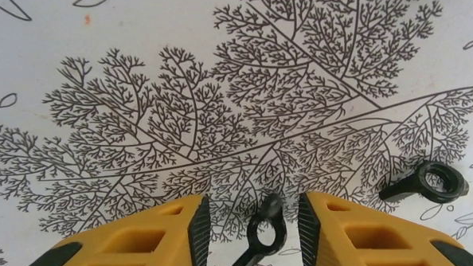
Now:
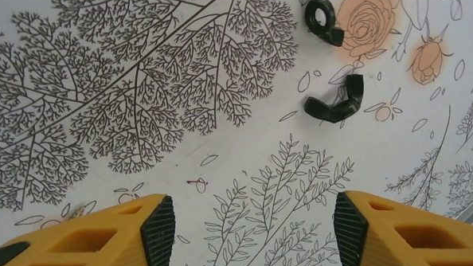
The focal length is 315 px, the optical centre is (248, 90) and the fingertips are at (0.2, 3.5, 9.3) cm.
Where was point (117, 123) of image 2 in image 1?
[217, 192]
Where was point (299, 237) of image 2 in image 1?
out of view
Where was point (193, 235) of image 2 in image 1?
out of view
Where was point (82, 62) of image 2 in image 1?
[214, 121]
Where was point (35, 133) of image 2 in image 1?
[125, 174]
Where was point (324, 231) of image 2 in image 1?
out of view
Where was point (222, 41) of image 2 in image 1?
[376, 149]
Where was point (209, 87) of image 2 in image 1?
[335, 187]
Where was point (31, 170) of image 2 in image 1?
[102, 206]
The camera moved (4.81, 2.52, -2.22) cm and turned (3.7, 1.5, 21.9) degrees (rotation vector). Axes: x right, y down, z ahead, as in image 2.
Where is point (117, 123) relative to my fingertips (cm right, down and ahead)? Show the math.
In image 1: (217, 192)
Lens distortion: small
Corrected for the turn = (217, 192) rotated by (-3.7, -1.5, -21.9) degrees = (253, 221)
Shift in x = 253 − 117 = 136 px
Pixels from centre = 253 − 248 = 5 px
Depth = (focal length × move right − pixels from centre × move ahead) ÷ shift = (315 × 4.81 − 5 × (-2.22)) ÷ 136 = (1515.15 − (-11.1)) ÷ 136 = 1526.25 ÷ 136 = 11.2 cm
Right of the camera = (x − centre x) × depth ÷ focal length = (117 − 248) × 11.2 ÷ 315 = -4.7 cm
Down from the camera = (y − centre y) × depth ÷ focal length = (123 − 90) × 11.2 ÷ 315 = 1.2 cm
From the fingertips = (right, down, depth) − fingertips = (-4.7, 1.2, 11.2) − (0.2, 3.5, 9.3) = (-4.9, -2.3, 1.9) cm
Would closing now pinch that exact spot? no
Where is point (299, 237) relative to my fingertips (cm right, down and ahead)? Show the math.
In image 1: out of view, so can't triangulate
Depth by eye ≈ 15.4 cm
Right of the camera = (x − centre x) × depth ÷ focal length = (299 − 248) × 15.4 ÷ 315 = 2.5 cm
Down from the camera = (y − centre y) × depth ÷ focal length = (237 − 90) × 15.4 ÷ 315 = 7.2 cm
From the fingertips = (right, down, depth) − fingertips = (2.5, 7.2, 15.4) − (0.2, 3.5, 9.3) = (2.3, 3.7, 6.1) cm
Would closing now pinch that exact spot? no
